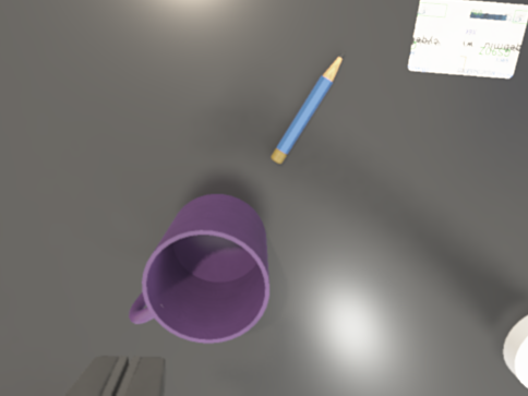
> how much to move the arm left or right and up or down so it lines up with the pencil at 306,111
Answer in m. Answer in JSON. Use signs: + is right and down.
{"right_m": 0.073, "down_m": -0.035}
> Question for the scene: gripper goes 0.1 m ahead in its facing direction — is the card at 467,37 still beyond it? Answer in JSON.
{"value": true}
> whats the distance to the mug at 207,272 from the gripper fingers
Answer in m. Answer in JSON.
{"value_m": 0.248}
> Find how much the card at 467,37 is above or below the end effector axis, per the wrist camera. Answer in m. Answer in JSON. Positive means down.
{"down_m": -0.091}
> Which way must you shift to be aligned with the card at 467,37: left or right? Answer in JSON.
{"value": "right"}
